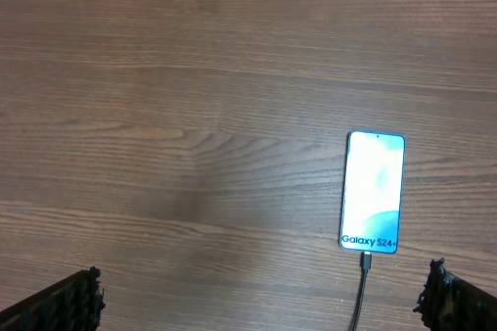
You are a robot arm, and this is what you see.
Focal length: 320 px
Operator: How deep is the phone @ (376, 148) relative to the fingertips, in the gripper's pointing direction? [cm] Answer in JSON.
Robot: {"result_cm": 32.5}
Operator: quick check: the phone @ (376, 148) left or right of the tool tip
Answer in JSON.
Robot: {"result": "right"}
